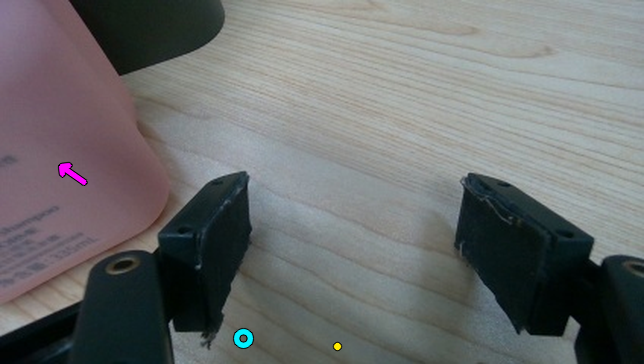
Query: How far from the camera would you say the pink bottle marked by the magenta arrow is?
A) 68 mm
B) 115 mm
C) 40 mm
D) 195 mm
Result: A
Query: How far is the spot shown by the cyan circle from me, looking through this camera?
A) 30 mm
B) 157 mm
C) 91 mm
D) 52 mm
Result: C
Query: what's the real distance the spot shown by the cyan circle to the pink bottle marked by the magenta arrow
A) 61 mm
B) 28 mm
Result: A
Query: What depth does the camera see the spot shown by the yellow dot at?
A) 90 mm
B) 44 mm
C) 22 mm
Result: A
